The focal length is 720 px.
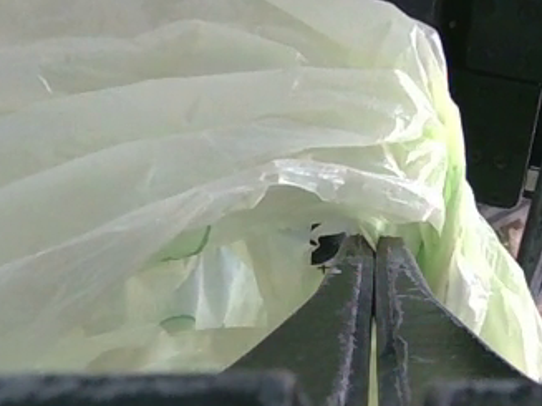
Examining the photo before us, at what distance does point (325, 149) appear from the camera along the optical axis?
6.17 inches

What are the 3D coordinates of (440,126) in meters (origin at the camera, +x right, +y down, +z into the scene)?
(0.040, -0.018, 0.163)

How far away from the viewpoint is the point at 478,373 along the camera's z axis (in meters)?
0.078

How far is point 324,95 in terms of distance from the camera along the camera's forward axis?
0.162 m

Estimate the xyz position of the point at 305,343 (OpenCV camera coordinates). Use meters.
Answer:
(0.005, 0.018, 0.091)

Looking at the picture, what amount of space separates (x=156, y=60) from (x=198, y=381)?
0.163m

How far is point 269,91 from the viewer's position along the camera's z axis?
0.545ft

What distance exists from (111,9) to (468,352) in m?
0.148

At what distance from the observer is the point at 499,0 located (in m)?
0.228

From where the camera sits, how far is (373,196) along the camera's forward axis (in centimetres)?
14.9

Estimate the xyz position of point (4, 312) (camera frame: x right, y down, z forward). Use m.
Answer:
(-0.055, 0.023, 0.162)

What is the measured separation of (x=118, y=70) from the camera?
0.193 metres

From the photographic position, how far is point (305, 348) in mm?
89

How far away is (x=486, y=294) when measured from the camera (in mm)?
164
